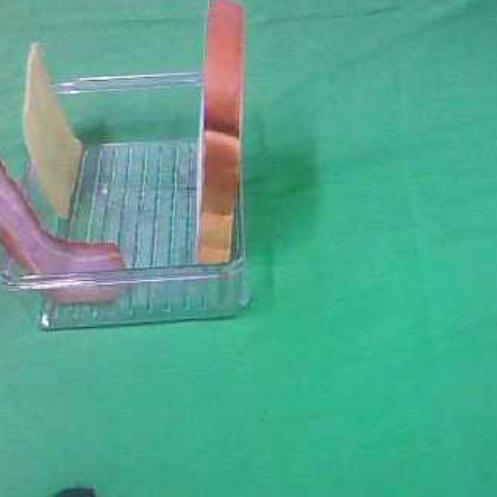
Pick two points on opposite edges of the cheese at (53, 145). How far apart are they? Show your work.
Actual size ≈ 10.9 cm
Edges: (32, 44), (69, 217)
Size in pixels = √((69 - 32)² + (217 - 44)²) = 177 px
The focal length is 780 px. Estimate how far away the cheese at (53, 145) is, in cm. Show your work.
Distance from the camera = focal length × actual size / size in pixels = 780 × 10.9 / 177 = 48.0 cm
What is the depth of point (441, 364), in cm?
43.5
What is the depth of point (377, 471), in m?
0.394
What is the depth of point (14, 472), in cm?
39.7
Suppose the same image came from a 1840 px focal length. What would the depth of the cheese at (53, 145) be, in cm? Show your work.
Distance from the camera = focal length × actual size / size in pixels = 1840 × 10.9 / 177 = 113.3 cm
